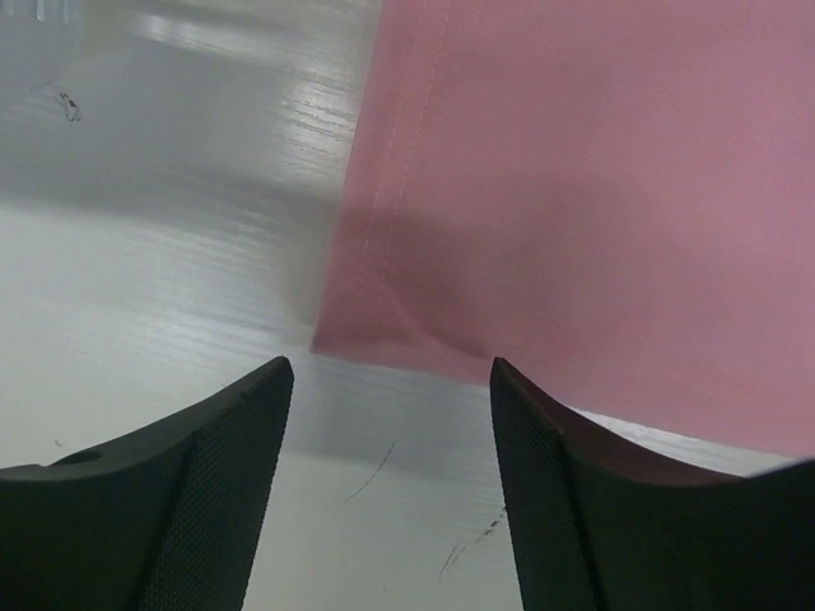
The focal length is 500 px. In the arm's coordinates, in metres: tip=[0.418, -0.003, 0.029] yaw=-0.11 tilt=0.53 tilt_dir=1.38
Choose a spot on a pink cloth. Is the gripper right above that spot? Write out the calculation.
Pink cloth: at (581, 185)
Going straight down, the gripper lands at: (386, 343)
Gap right in the picture ≈ 0.058 m
Gap up in the picture ≈ 0.052 m
Picture right, in the arm's axes = (cos(yaw), sin(yaw)) = (cos(-0.11), sin(-0.11)) = (0.994, -0.110)
Picture up, in the arm's axes = (-sin(yaw), cos(yaw)) = (0.110, 0.994)
Move = gap right × picture right + gap up × picture up = 0.058 × (0.994, -0.110) + 0.052 × (0.110, 0.994) = (0.063, 0.045) m
Goal = tip + move = (0.418, -0.003) + (0.063, 0.045) = (0.481, 0.042) m
Distance to move = √(0.063² + 0.045²) = 0.077 m
Lined up (within 0.02 m)? 0.077 ≥ 0.02, so no
